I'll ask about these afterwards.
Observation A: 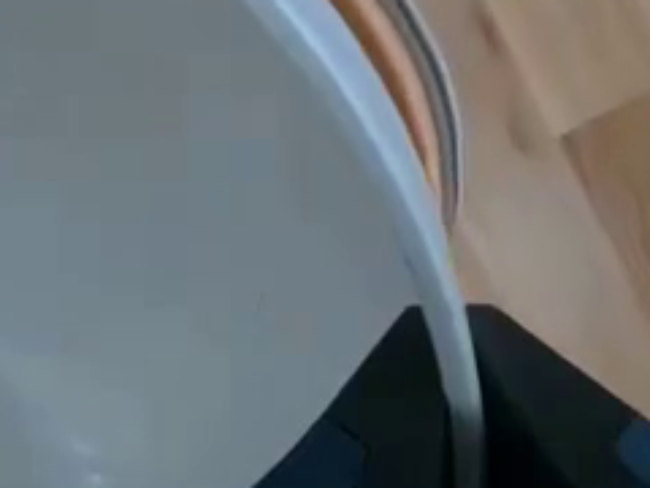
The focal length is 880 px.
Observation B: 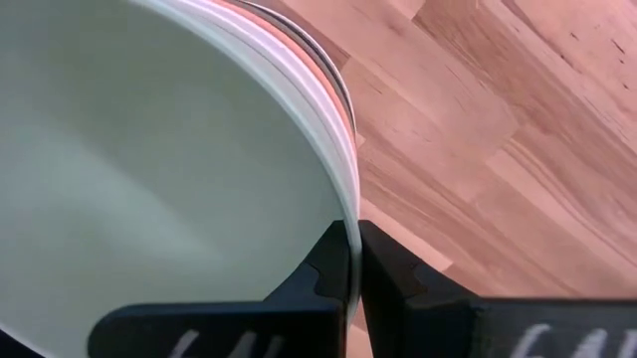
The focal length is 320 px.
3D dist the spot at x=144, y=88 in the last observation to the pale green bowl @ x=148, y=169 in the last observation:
4 centimeters
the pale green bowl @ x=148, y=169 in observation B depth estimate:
13 centimeters
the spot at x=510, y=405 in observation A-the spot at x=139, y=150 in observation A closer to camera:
the spot at x=510, y=405 in observation A
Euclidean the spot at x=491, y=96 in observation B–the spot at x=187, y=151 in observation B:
22 centimeters
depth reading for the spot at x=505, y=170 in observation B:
27 centimeters
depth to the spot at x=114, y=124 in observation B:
12 centimeters
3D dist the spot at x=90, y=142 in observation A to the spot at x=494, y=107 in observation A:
20 centimeters
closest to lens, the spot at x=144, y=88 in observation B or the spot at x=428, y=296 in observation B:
the spot at x=428, y=296 in observation B
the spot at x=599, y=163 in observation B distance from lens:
26 centimeters
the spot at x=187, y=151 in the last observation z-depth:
12 centimeters
